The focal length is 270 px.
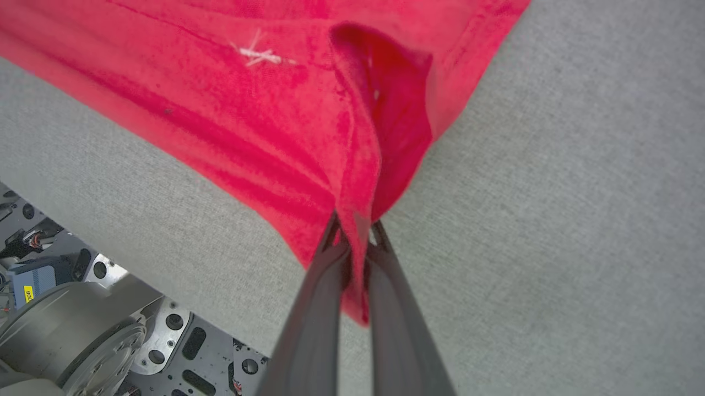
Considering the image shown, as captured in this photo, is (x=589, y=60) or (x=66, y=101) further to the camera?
(x=66, y=101)

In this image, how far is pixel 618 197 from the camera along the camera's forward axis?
0.133m

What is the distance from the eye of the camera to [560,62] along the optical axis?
12.8 cm

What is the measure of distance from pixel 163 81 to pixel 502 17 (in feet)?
0.575

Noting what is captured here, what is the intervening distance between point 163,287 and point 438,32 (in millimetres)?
226

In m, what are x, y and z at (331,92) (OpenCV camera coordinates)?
(-0.010, -0.051, 0.134)

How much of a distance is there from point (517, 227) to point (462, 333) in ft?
0.221

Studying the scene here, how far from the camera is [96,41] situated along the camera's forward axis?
144mm

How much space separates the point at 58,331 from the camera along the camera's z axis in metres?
0.281

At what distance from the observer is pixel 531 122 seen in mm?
132

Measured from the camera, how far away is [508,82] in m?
0.130

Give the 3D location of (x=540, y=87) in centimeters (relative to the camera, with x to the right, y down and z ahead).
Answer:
(9.2, -5.2, 13.0)

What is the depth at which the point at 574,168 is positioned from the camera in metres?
0.133

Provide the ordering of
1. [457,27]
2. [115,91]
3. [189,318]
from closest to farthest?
[457,27] < [115,91] < [189,318]

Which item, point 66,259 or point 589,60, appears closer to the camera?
point 589,60

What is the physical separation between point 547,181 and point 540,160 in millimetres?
11

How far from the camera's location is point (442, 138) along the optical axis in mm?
136

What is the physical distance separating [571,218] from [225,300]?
0.207 m

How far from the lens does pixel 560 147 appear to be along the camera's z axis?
0.132 metres

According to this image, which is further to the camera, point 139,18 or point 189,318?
point 189,318

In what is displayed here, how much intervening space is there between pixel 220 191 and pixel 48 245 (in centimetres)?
55.3

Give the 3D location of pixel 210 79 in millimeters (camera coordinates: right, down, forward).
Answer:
(-74, -60, 141)

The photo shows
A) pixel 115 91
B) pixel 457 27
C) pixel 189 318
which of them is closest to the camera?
pixel 457 27
